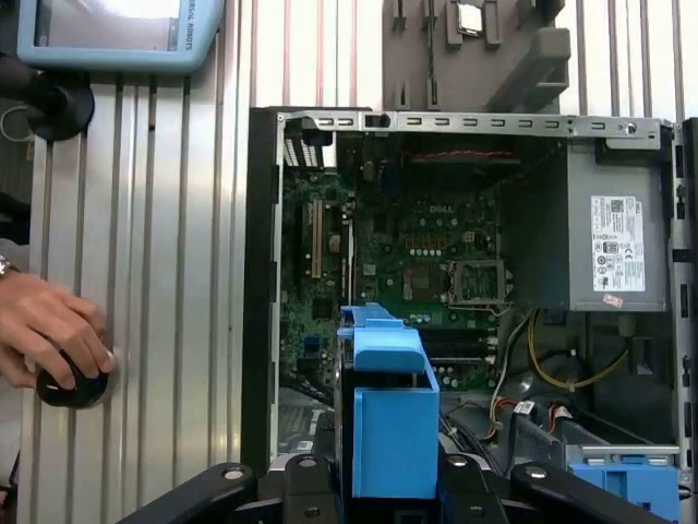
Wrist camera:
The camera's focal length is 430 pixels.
The physical width of the white sticker at (616, 215) comes out to 4 centimeters.
In camera coordinates, the black knob at (88, 392) has a depth of 46 centimeters.
From one end to the other, the white sticker at (616, 215) is roughly 8 centimeters.
